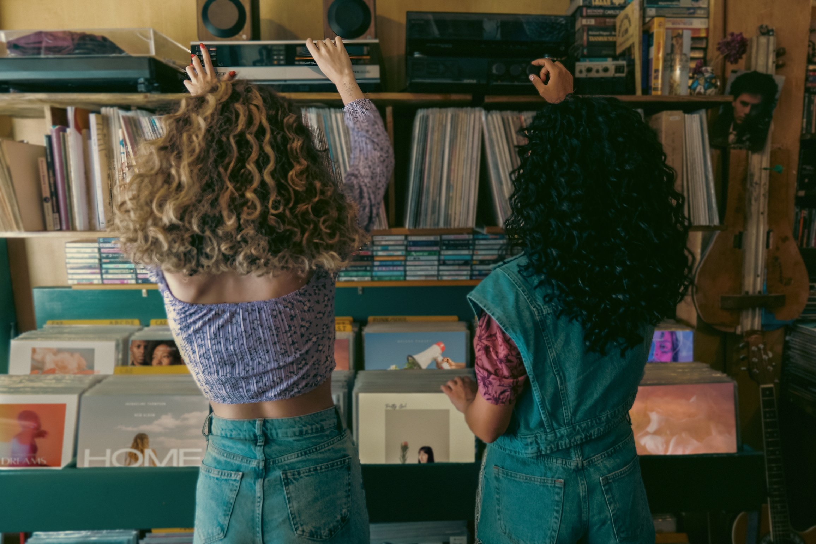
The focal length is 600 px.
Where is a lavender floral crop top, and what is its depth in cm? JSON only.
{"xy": [289, 319], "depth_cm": 110.4}
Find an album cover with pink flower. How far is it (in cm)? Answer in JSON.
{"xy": [62, 357], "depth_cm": 172.9}
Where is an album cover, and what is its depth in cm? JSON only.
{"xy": [142, 429], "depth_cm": 154.0}
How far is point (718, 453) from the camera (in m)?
1.55
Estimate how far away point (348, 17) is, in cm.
154.5
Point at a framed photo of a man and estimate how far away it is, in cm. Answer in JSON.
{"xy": [747, 111], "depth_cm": 173.2}
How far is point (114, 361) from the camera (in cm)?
174.2
